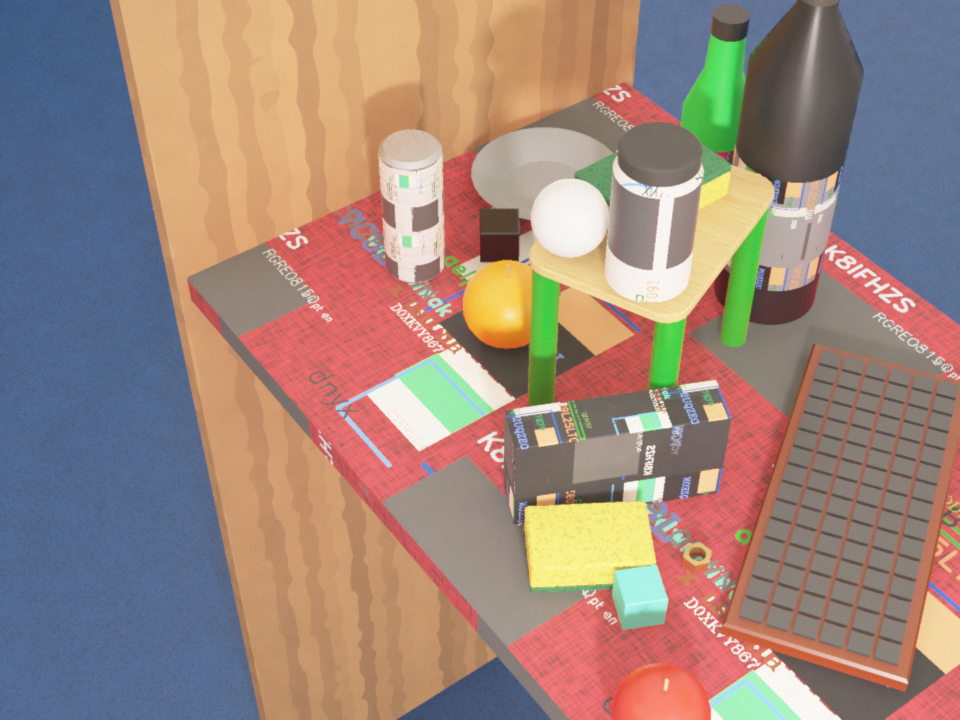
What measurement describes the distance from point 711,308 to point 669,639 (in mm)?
346

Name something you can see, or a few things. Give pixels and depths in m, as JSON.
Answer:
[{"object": "block", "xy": [639, 597], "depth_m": 1.022}, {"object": "sponge", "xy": [585, 544], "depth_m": 1.054}]

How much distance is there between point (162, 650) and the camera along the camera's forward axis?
211.3 cm

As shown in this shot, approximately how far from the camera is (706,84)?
1212 millimetres

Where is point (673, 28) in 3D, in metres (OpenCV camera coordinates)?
(0.429, -0.735, 3.242)

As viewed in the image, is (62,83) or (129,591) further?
(62,83)

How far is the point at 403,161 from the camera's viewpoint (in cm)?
120.0

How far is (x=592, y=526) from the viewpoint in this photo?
106.6 cm

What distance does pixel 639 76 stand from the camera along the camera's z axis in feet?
10.216

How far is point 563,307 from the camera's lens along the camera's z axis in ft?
4.174

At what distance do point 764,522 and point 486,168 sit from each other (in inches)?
18.52

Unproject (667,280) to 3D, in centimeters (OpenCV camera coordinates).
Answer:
(13.1, -5.5, 102.1)

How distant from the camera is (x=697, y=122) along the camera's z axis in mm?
1227

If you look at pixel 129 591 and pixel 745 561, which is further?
pixel 129 591

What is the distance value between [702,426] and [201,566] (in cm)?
131.9

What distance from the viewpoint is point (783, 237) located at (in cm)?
118.6

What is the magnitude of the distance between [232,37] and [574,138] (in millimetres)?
377

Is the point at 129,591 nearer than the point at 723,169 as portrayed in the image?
No
